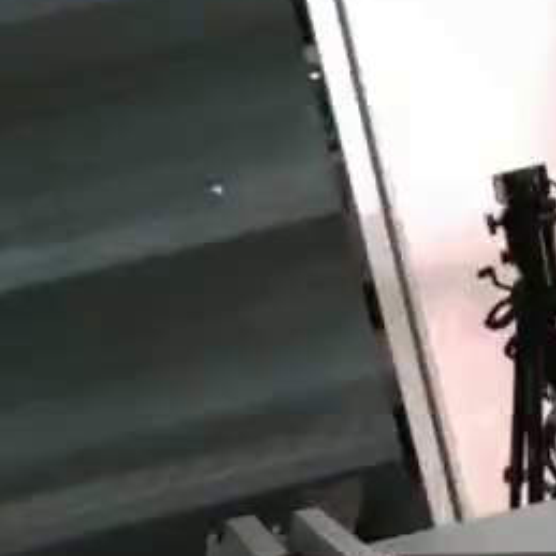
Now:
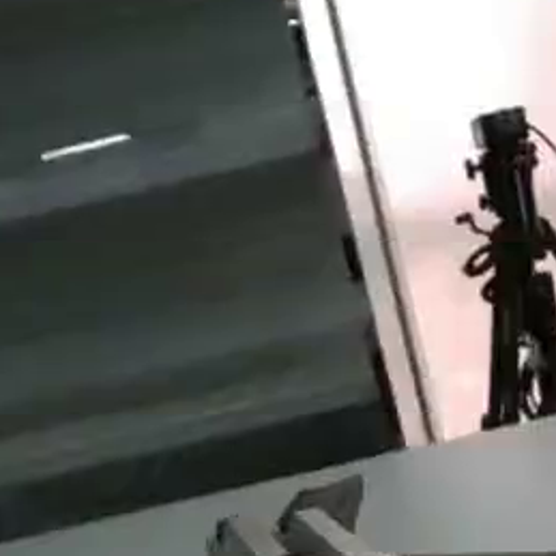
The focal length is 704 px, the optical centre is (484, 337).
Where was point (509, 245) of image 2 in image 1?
[531, 300]
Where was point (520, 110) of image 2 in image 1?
[541, 167]
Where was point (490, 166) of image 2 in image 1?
[512, 221]
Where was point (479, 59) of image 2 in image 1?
[499, 113]
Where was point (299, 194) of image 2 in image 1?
[322, 249]
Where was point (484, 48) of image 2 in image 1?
[503, 102]
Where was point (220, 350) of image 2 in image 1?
[242, 405]
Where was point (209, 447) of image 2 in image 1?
[230, 502]
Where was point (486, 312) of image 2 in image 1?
[508, 368]
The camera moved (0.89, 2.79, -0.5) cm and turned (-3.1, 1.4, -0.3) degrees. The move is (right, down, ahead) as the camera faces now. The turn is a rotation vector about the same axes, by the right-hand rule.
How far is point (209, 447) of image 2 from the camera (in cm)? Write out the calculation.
Match in image 1: (230, 502)
Lens distortion: small
With the camera's turn undone = (230, 502) rotated by (3.1, -1.4, 0.3) degrees = (213, 462)
Shift in y = 462 - 447 = 15 px
Pixels from centre = 462 - 337 = 125 px
Depth = (focal length * move down - pixels from centre * move ahead) / shift = (704 * 2.79 - 125 * (-0.5)) / 15 = (1964.16 - (-62.5)) / 15 = 2026.66 / 15 = 135.1 cm
